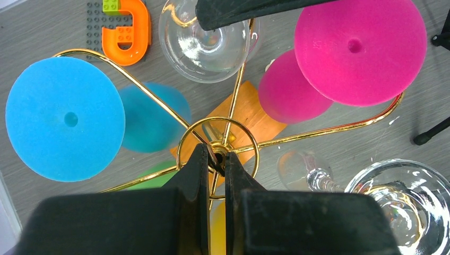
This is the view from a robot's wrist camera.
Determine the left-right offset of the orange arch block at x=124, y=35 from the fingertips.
Left: 200 millimeters.

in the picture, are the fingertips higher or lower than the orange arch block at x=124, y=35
Lower.

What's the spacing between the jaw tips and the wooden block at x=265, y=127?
Approx. 316 millimeters.

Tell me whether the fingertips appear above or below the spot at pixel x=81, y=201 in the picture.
Above.

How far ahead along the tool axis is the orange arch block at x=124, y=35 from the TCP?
Approx. 359 millimeters.

